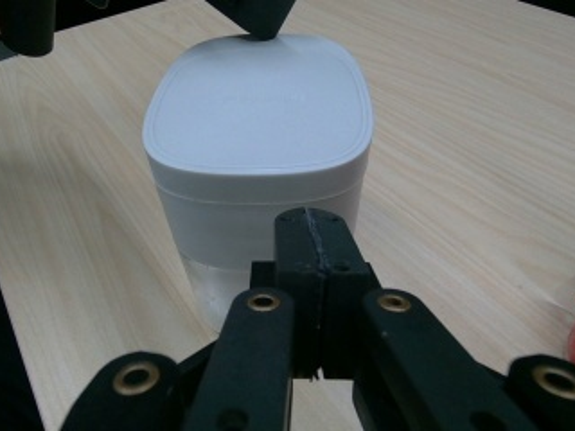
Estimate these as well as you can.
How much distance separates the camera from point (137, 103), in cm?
33.9 cm

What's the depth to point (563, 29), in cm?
42.4 cm

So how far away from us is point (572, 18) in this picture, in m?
0.442 m

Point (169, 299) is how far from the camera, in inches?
8.3 in

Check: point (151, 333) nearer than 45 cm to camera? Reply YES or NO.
YES

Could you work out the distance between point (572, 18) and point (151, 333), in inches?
21.0 in

